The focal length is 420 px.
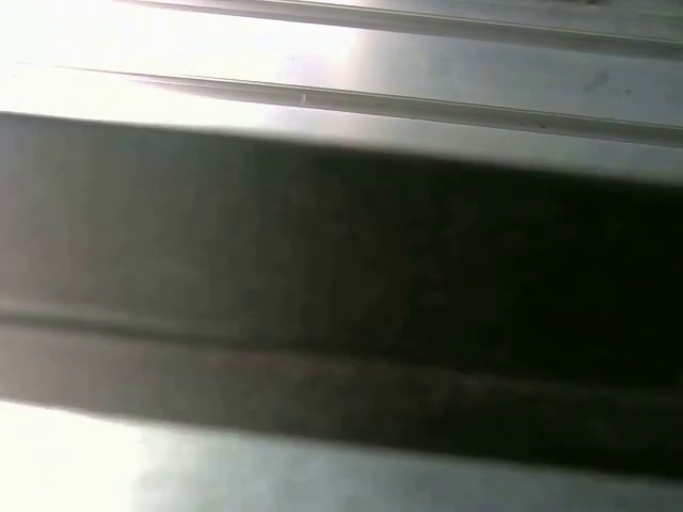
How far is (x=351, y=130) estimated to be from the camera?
19.2 centimetres

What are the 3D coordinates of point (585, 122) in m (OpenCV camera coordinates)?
(0.111, -0.064, 0.191)

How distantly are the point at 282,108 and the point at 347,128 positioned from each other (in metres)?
0.032

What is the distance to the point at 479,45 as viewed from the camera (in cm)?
19.3

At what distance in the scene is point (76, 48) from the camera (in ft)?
0.629

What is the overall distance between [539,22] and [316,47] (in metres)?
0.103

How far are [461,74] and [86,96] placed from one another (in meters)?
0.173

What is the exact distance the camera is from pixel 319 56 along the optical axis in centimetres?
19.5

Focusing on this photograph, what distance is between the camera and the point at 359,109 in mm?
194

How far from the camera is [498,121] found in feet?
0.629

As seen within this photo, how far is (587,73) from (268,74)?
0.482 ft

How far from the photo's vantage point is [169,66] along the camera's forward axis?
193 mm

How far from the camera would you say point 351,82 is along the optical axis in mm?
194

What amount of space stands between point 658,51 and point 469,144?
0.097 m

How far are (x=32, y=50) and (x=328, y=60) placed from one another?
0.135 meters

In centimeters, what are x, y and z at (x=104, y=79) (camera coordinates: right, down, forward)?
(-10.9, -8.4, 19.2)

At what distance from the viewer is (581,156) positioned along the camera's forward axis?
7.46 inches

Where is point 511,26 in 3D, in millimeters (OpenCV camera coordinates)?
(78, -108, 192)
